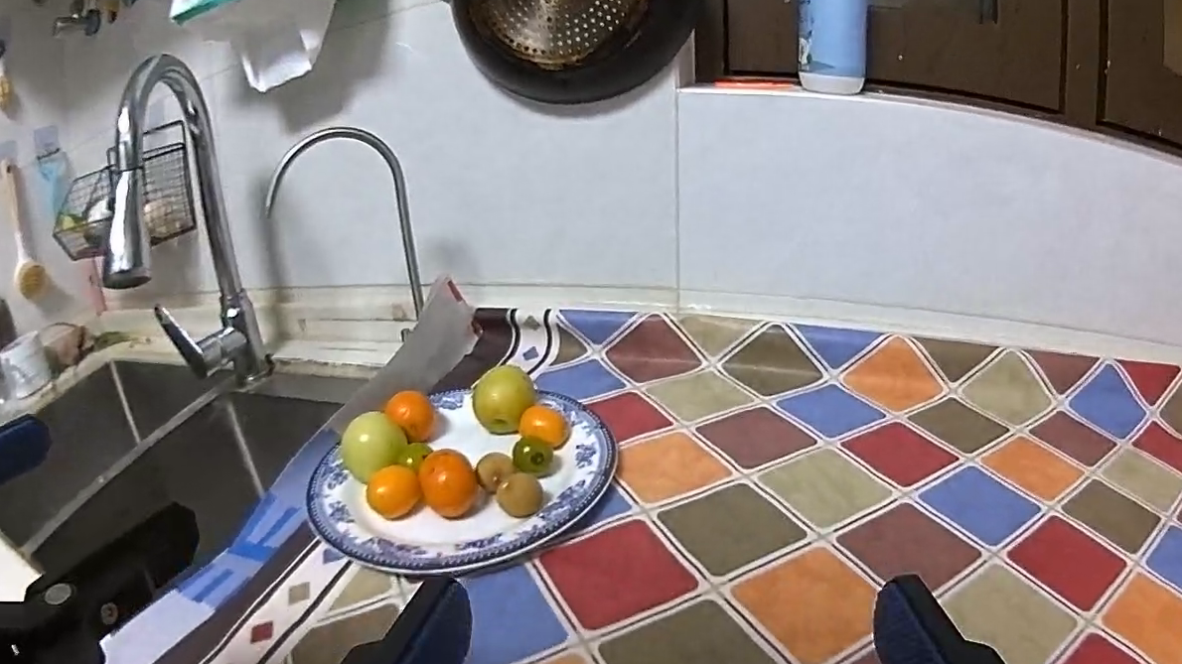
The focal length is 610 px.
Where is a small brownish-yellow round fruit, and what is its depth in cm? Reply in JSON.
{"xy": [517, 495], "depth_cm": 36.3}
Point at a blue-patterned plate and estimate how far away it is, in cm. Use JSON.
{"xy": [417, 544], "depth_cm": 33.8}
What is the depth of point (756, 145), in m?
0.49
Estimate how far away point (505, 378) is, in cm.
44.3
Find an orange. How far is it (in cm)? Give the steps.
Location: (445, 477)
Endpoints: (437, 450), (459, 516)
Apparent size = √((459 − 437)² + (516 − 450)²) = 70 px
Physical size ≈ 4.3 cm
Distance = focal length × physical size ÷ apparent size = 610 × 4.3 ÷ 70 = 37.5 cm
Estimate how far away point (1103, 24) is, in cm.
40.7
